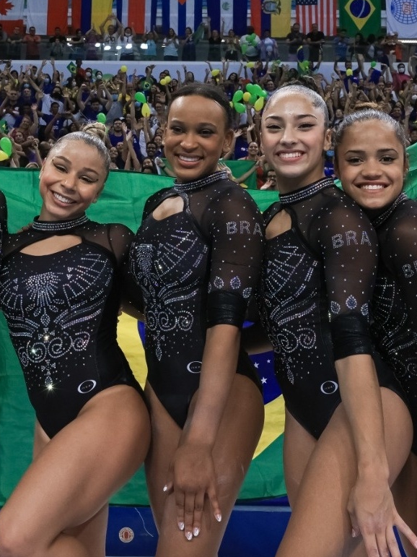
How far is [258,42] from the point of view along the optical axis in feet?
52.0

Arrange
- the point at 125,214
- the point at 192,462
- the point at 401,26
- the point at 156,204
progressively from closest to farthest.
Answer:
1. the point at 192,462
2. the point at 156,204
3. the point at 125,214
4. the point at 401,26

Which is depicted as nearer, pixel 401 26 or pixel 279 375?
pixel 279 375

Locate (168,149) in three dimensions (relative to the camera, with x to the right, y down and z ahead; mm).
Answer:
(-140, -449, 2574)

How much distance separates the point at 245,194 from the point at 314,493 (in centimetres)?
98

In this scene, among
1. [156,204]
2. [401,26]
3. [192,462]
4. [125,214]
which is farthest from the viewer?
[401,26]

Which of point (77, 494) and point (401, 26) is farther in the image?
point (401, 26)

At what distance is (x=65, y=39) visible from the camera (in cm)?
1677

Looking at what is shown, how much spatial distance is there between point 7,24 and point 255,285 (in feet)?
59.0

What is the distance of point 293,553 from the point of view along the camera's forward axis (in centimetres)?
192

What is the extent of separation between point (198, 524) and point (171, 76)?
13064mm

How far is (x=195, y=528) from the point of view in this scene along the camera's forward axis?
84.3 inches

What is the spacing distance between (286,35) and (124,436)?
17.2 m

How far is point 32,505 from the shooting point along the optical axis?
7.05ft

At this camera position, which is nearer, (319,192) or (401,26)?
(319,192)

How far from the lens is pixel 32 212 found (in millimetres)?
3824

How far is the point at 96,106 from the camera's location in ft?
39.2

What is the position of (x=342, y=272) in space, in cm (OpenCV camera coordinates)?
(39, -2, 215)

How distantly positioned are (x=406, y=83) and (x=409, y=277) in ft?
39.8

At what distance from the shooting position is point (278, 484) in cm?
381

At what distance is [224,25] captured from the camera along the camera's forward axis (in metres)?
18.0

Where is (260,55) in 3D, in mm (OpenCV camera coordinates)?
(1113, -4726, 15619)

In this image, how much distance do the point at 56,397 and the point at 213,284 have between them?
2.21 feet
